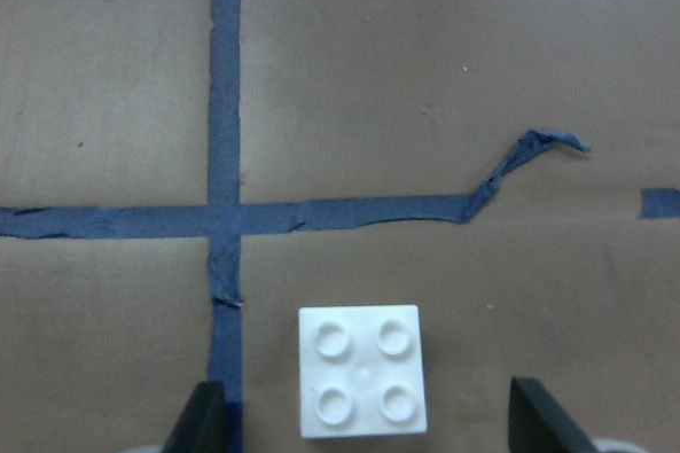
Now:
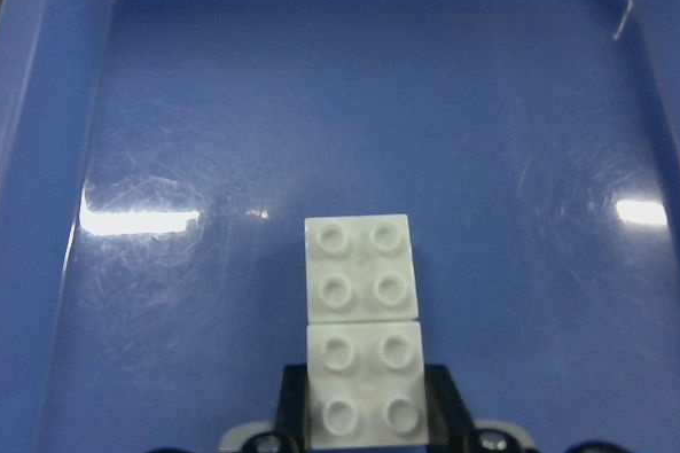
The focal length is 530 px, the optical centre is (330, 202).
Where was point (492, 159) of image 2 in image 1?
out of view
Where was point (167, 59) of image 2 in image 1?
out of view
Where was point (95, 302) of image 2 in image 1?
out of view
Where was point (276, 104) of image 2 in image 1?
out of view
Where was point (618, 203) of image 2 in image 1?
out of view
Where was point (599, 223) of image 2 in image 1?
out of view
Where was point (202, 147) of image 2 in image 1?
out of view
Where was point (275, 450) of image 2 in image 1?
on the gripper
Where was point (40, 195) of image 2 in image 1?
out of view
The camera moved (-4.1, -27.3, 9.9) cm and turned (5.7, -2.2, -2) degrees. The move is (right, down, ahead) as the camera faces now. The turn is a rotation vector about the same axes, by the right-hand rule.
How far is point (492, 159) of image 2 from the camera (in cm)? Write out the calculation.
In image 1: out of view, so can't triangulate
Estimated depth ~ 19.4 cm
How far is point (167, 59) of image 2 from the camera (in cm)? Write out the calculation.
In image 1: out of view, so can't triangulate
Estimated depth ~ 20.8 cm
